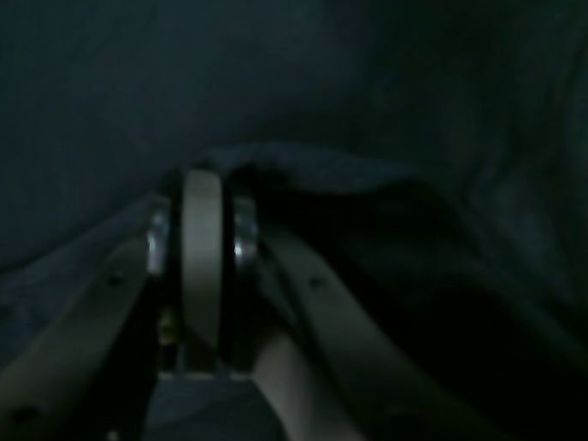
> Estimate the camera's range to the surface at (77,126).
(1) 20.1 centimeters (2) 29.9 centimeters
(1) 20.1 centimeters
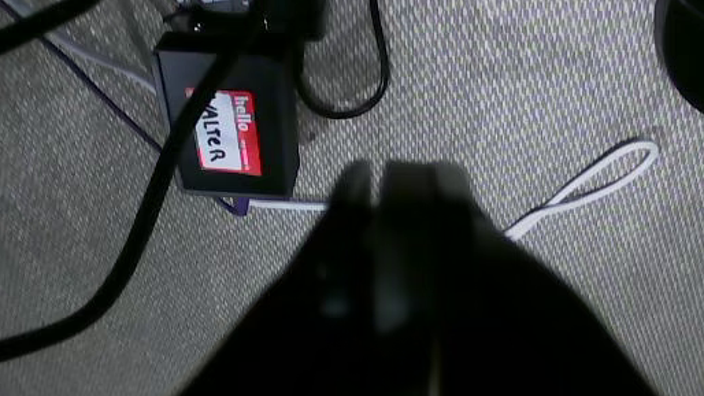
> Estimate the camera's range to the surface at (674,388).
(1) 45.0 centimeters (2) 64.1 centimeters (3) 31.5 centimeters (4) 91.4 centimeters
(4) 91.4 centimeters
